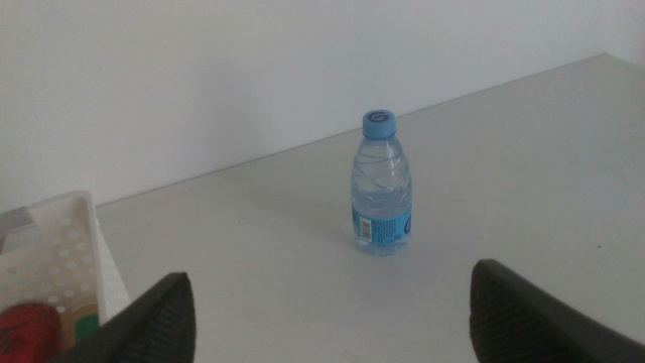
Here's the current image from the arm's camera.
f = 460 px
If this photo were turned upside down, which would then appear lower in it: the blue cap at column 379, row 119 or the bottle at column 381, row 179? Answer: The blue cap
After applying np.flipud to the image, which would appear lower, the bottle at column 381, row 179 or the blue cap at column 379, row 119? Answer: The blue cap
